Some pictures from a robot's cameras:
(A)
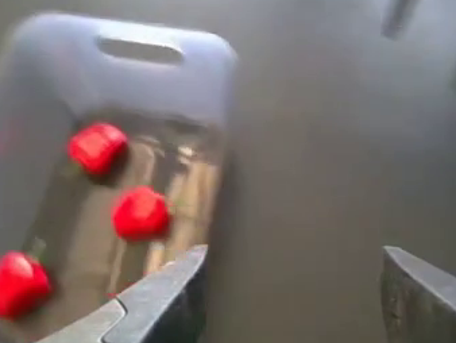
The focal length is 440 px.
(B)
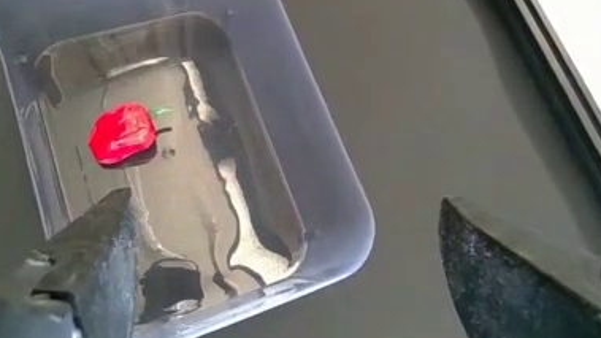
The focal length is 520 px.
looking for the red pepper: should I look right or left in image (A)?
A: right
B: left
B
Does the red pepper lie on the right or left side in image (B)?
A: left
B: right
A
